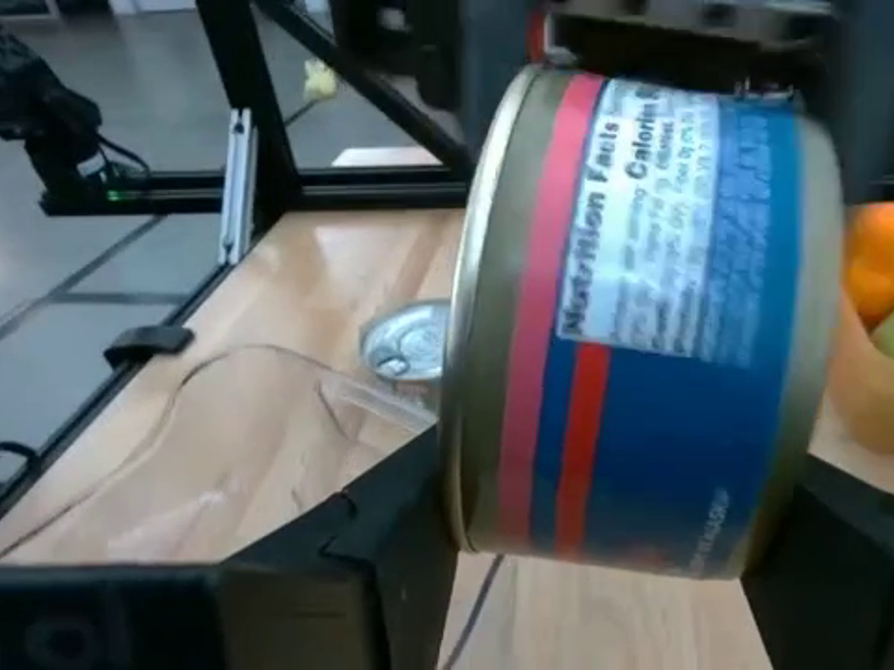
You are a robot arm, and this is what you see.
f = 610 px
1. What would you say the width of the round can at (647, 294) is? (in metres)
0.044
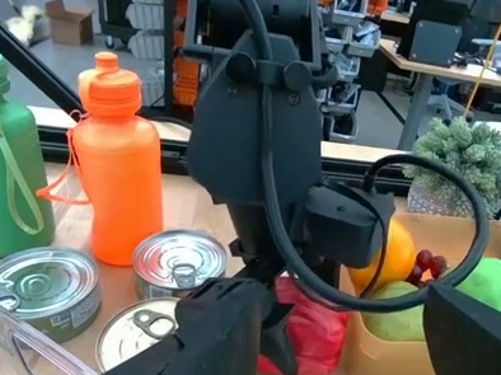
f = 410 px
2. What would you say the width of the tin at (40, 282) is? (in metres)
0.089
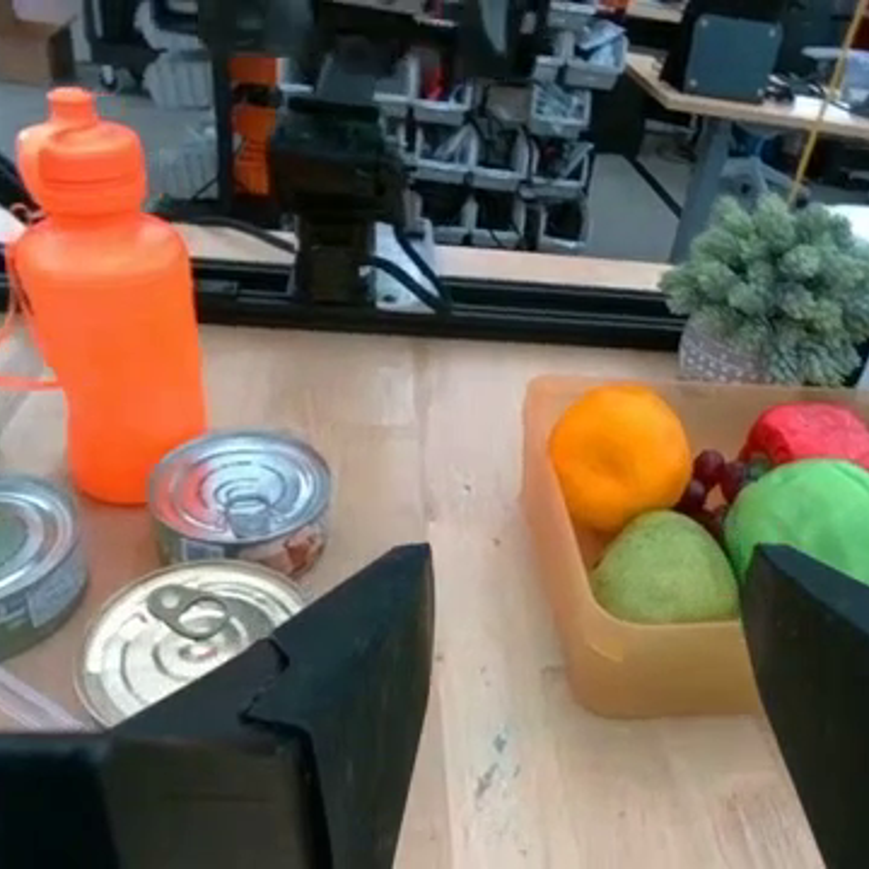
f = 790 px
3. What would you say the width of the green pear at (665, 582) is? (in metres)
0.055
